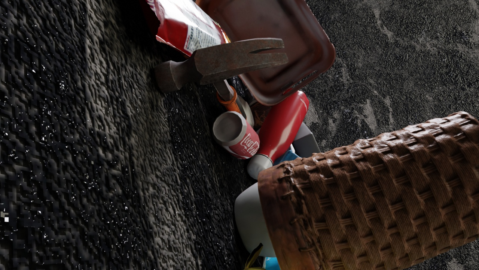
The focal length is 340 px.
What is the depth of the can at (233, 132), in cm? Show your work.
Opposite edges: (218, 116), (252, 156)
Physical span across the line of sight: about 8.1 cm
Span in the image = sqrt((252 - 218)^2 + (156 - 116)^2) = 52 px
Distance from the camera = focal length * physical span / span in the image = 340 * 8.1 / 52 = 53.0 cm
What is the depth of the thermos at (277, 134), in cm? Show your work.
Opposite edges: (300, 90), (253, 178)
Physical span across the line of sight: about 20.5 cm
Span in the image = sqrt((300 - 253)^2 + (178 - 90)^2) = 100 px
Distance from the camera = focal length * physical span / span in the image = 340 * 20.5 / 100 = 69.7 cm
